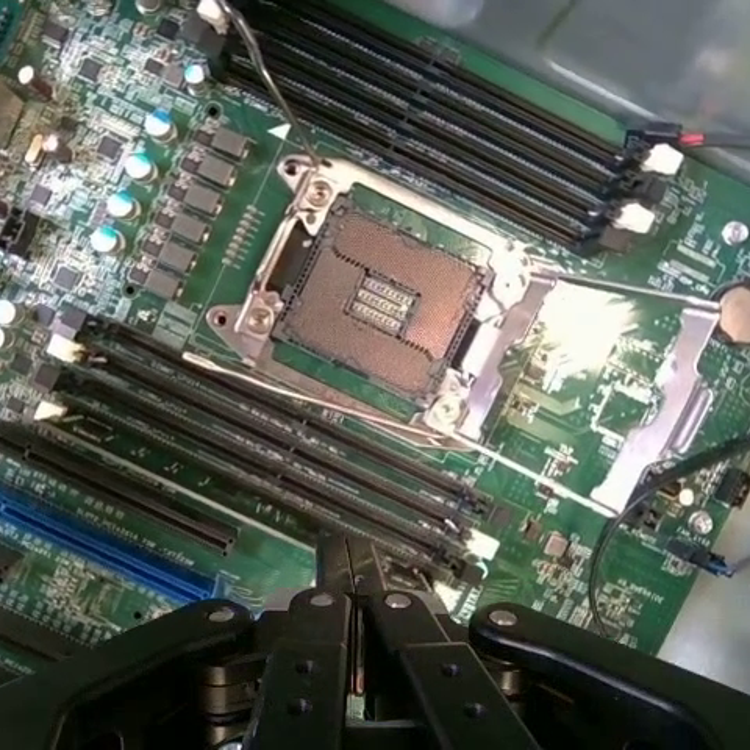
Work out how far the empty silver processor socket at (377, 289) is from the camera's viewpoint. 210 millimetres
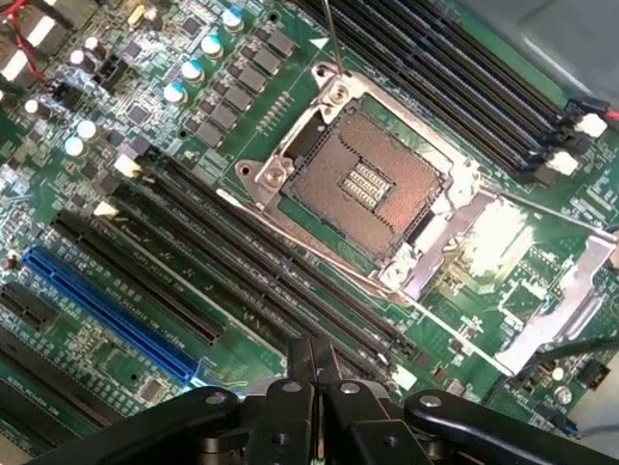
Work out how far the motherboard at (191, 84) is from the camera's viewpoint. 213 millimetres
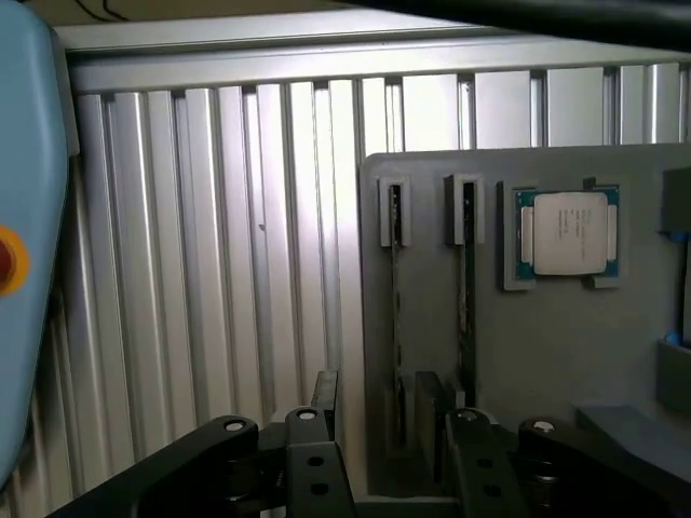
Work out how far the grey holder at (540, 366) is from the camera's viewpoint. 236 millimetres
